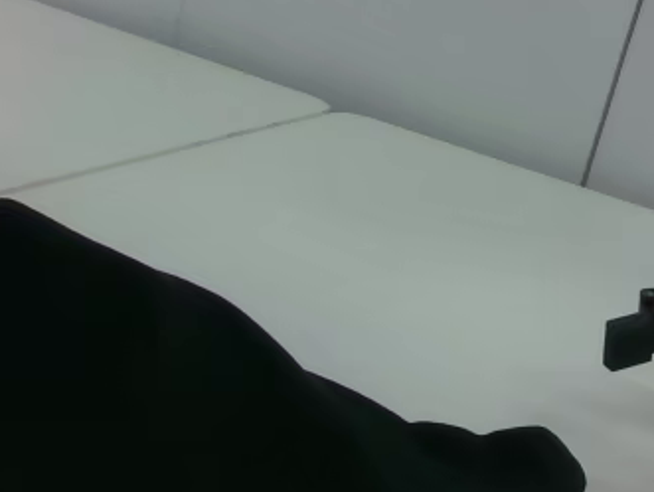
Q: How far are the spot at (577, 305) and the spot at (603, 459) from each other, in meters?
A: 0.163m
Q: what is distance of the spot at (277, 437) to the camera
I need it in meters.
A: 0.387m
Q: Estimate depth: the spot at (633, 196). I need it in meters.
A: 0.845m
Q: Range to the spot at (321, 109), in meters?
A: 0.888m
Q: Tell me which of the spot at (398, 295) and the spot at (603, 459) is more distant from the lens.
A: the spot at (398, 295)
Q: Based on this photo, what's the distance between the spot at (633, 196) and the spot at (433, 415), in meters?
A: 0.419m
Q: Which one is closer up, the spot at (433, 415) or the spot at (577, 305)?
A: the spot at (433, 415)
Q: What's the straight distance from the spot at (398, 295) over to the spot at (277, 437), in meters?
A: 0.210m
